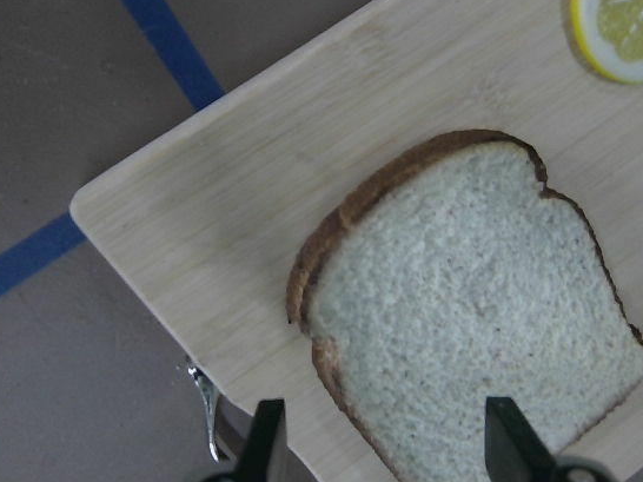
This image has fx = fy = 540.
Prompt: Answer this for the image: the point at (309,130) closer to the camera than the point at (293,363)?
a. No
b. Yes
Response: b

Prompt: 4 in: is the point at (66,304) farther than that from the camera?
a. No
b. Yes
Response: b

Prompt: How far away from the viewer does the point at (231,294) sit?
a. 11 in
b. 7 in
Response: b

